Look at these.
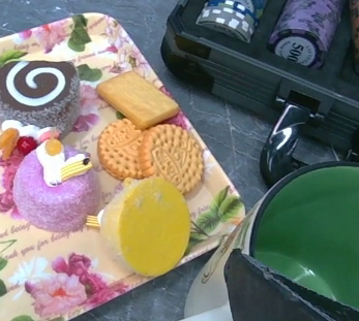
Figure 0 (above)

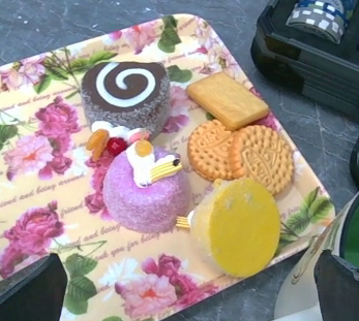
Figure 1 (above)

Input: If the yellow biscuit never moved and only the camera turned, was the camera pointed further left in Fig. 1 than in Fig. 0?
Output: Yes.
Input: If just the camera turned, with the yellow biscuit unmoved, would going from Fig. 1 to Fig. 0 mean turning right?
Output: Yes.
